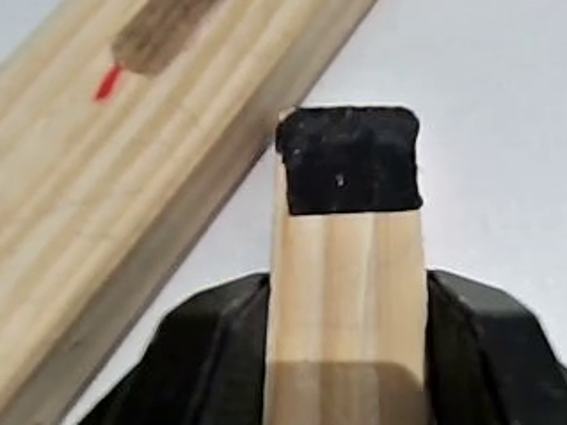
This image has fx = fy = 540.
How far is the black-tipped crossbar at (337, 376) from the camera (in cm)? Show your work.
Physical span ≈ 2.5 cm
Opposite edges: (265, 376), (425, 376)
Apparent span = 425 − 265 = 160 px
Distance from the camera = focal length × physical span / apparent span = 540 × 2.5 / 160 = 8.4 cm
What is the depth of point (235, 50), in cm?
9.8
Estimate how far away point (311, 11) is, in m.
0.10
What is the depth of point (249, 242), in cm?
10.2
